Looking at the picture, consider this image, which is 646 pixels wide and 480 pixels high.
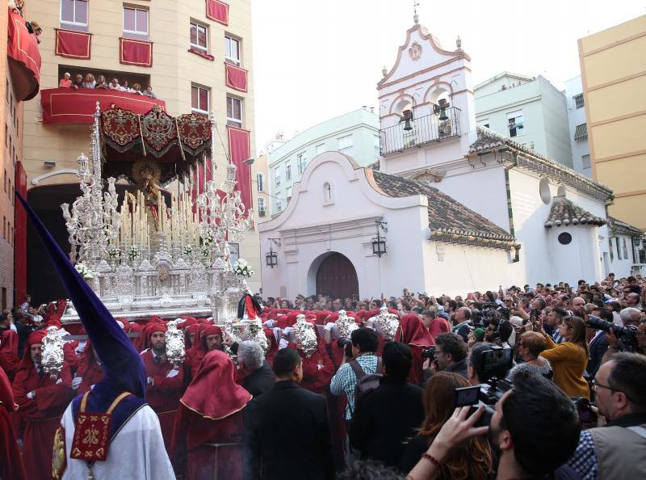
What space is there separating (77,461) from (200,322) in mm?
4720

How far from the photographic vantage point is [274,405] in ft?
11.6

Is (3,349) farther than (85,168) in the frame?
No

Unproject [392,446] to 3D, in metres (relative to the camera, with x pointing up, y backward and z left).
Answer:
(-1.39, -3.56, -0.47)

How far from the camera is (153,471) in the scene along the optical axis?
3.04m

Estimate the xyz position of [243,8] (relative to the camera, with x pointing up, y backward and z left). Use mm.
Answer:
(10134, -23156, 3484)

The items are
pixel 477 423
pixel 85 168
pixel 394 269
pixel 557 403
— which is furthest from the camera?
pixel 394 269

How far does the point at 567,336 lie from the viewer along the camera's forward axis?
17.0ft

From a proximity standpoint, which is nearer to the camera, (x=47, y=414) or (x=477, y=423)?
(x=477, y=423)

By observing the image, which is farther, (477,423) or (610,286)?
(610,286)

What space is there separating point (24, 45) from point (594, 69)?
34170 millimetres

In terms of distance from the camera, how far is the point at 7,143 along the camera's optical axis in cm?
1366

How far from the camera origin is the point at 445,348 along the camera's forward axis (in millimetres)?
4434

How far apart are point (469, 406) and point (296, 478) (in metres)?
1.70

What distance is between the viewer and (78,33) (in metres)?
18.6

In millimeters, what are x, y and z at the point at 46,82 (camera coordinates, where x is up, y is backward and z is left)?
(5362, -18047, 9442)

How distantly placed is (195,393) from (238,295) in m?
6.12

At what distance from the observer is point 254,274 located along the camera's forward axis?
71.7 ft

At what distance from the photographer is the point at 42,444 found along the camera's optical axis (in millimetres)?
5094

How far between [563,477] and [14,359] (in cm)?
588

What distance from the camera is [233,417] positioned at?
4.73m

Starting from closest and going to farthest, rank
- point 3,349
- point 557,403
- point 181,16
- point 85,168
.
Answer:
point 557,403, point 3,349, point 85,168, point 181,16

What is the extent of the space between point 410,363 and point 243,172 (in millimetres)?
18920
